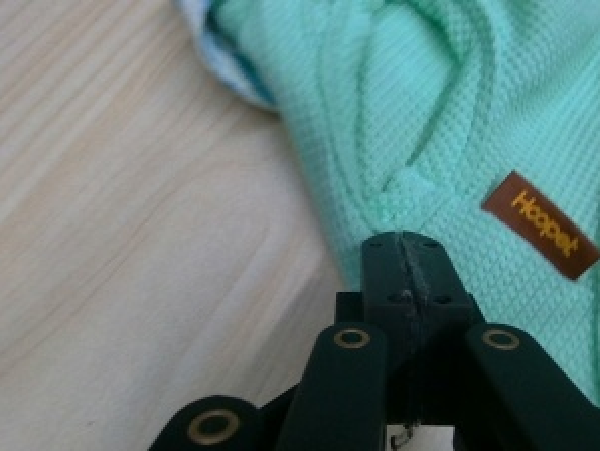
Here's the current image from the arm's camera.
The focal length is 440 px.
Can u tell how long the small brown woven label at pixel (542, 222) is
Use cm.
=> 2.8
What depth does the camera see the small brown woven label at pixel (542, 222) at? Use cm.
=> 10.5
